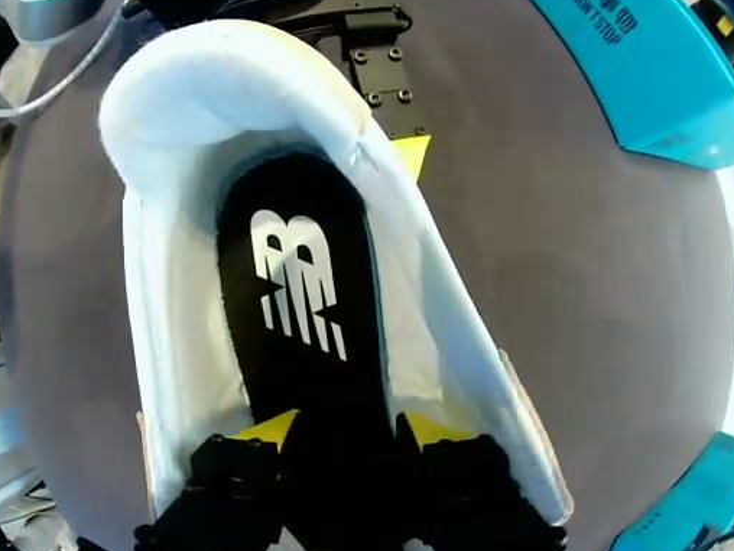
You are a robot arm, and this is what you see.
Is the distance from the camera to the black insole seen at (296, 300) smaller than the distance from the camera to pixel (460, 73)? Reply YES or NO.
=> YES
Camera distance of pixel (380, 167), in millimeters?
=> It's 67mm away.
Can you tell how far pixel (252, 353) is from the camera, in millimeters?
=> Its depth is about 110mm.
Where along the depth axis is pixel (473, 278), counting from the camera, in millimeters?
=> I'd say 161mm.
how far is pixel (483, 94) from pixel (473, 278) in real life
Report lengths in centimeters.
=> It comes to 12.7cm.
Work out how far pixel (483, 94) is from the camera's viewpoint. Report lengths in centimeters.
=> Around 17.0cm.
